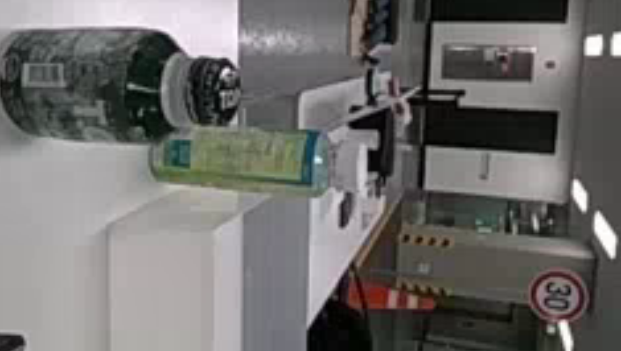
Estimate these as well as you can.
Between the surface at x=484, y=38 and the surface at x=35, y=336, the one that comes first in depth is the surface at x=35, y=336.
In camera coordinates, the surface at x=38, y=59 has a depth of 307 millimeters.
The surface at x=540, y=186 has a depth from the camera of 9269 millimeters.
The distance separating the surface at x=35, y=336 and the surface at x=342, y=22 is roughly 4365 millimeters.
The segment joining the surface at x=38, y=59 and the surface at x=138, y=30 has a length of 57 millimeters.
